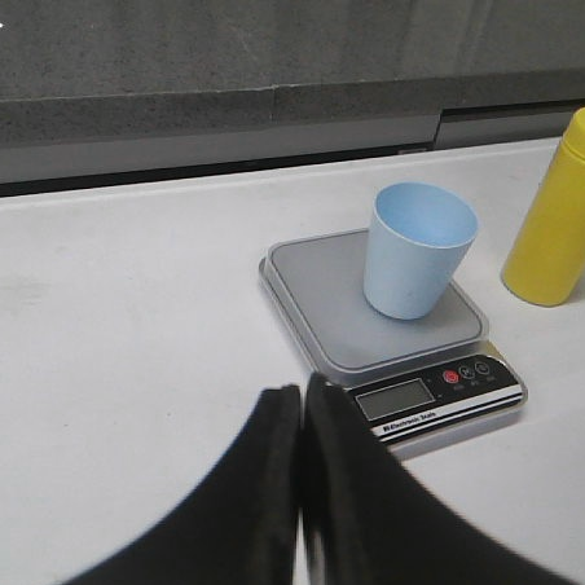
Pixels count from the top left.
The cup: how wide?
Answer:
My estimate is 66 millimeters.
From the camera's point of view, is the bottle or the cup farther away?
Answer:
The bottle, I'd say.
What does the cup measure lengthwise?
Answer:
Looks like 102 millimeters.
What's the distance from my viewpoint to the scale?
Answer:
Depth: 477 millimeters.
